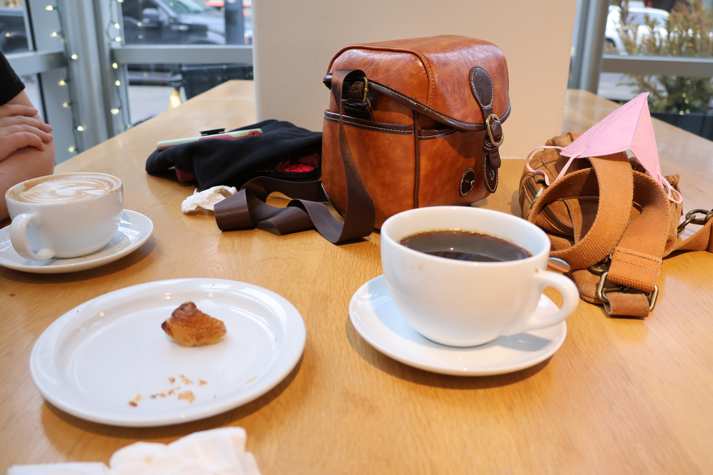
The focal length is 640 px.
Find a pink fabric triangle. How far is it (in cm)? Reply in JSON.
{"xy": [618, 141], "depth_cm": 62.8}
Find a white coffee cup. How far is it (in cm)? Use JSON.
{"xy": [468, 282], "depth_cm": 41.3}
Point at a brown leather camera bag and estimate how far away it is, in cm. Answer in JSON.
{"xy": [393, 138], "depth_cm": 63.8}
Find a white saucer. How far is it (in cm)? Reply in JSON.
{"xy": [147, 359], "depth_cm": 44.2}
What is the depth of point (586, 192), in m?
0.624
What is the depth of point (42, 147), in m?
0.737
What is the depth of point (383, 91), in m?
0.626
